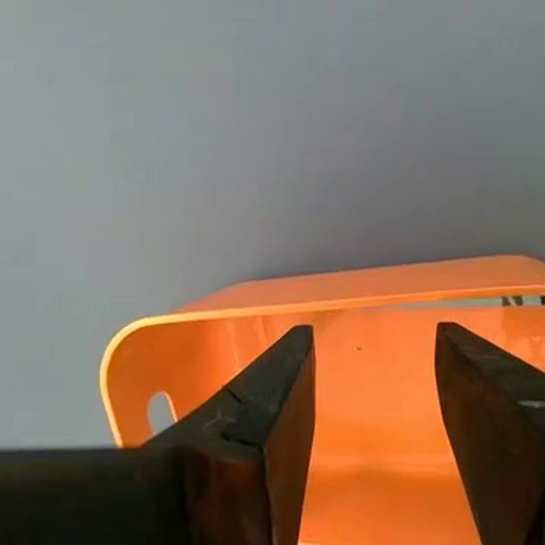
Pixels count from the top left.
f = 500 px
**Question:** Distance from the jaw tips to the orange tray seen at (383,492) along the approach axis in centimetres? Roughly is fine.
**Answer:** approximately 5cm

**Question:** Which way should the end effector shift to line up with the orange tray, left or right?
**Answer:** right

**Question:** What's the tool-frame vertical offset between the gripper's line and the orange tray in centimetres? Roughly is fine.
**Answer:** 9cm down

